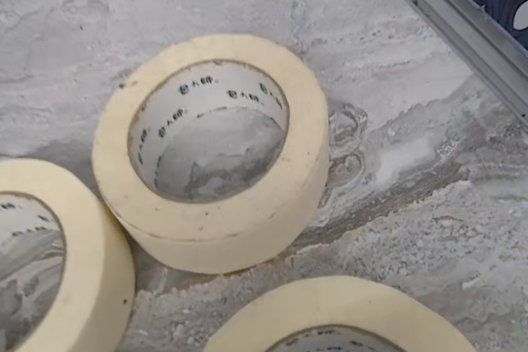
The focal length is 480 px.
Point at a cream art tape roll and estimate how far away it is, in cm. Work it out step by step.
Position in the image: (216, 78)
Opposite edges: (210, 35), (210, 272)
Apparent size = 272 − 35 = 237 px
Physical size ≈ 12.2 cm
Depth = focal length × physical size / apparent size = 480 × 12.2 / 237 = 24.7 cm
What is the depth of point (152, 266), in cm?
24.3
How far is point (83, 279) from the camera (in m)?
0.203
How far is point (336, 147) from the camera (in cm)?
26.3
